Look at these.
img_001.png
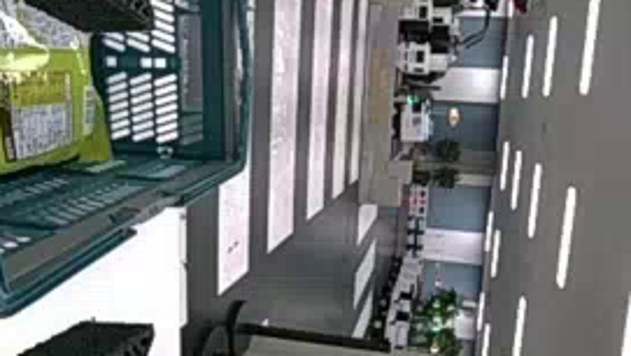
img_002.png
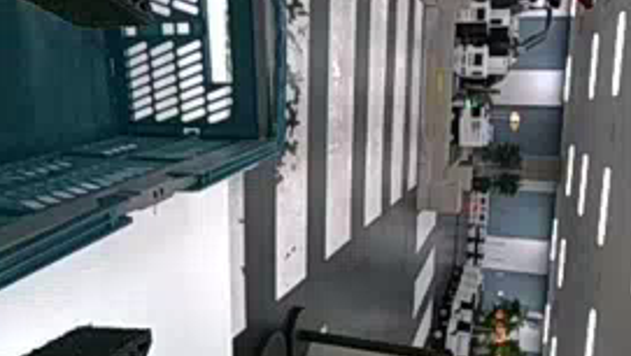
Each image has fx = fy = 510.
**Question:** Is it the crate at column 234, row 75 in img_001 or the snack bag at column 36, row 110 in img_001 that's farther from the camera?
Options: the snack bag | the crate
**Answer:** the crate

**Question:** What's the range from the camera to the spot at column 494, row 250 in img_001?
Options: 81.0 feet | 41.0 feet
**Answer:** 41.0 feet

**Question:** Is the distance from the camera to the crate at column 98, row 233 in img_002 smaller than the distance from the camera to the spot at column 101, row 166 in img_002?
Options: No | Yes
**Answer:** Yes

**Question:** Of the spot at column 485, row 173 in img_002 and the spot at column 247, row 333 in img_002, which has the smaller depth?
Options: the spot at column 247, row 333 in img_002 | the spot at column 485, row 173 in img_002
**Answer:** the spot at column 247, row 333 in img_002

